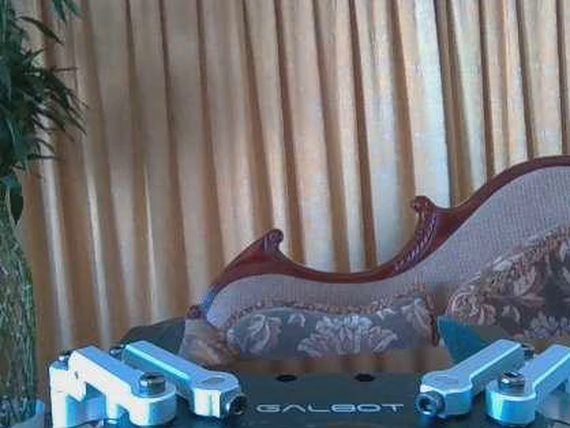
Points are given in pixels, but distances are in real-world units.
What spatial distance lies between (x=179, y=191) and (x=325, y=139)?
2.392 ft

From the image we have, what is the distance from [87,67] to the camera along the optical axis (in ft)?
8.165

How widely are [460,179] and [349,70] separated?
737mm

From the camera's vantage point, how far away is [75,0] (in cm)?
246.1

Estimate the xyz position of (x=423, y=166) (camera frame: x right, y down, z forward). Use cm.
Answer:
(64.6, -22.0, 250.4)

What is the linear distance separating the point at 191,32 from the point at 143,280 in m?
1.194

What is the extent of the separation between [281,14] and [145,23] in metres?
0.636

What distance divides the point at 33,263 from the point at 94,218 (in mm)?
360

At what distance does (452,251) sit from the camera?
1972mm

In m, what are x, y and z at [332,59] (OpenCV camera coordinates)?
(0.219, -0.722, 2.490)

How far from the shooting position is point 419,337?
1.740m

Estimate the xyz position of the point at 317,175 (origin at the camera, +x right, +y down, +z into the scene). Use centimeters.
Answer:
(14.9, -18.2, 251.3)

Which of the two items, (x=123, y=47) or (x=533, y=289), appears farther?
(x=123, y=47)

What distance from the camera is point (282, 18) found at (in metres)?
2.481

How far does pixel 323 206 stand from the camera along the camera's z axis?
2.524 meters

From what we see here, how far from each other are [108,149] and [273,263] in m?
1.064

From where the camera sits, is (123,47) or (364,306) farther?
(123,47)

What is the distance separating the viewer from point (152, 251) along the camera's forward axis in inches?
101.12

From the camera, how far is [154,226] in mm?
2557

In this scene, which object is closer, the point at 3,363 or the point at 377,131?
the point at 3,363

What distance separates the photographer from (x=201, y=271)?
101.29 inches
